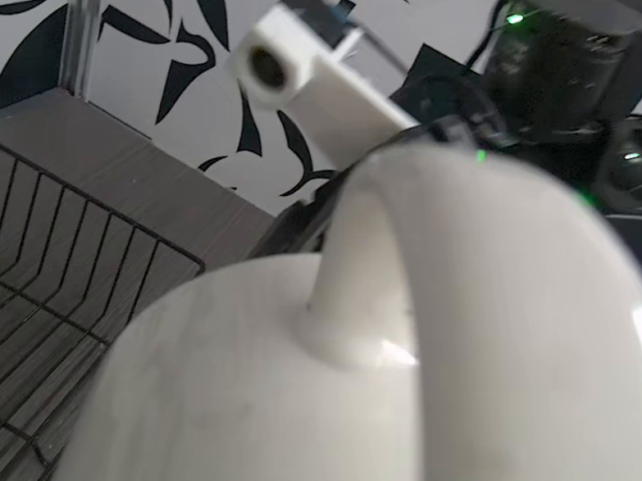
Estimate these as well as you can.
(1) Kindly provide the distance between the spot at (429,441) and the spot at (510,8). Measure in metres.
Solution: ~0.239 m
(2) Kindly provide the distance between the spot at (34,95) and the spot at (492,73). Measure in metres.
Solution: ~0.773 m
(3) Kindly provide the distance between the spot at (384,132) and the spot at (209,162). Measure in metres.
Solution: ~0.686 m
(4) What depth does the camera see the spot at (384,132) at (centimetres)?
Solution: ~24.0 cm
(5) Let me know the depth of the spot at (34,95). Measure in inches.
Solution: ~32.3 in
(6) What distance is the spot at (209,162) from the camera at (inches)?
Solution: ~35.0 in
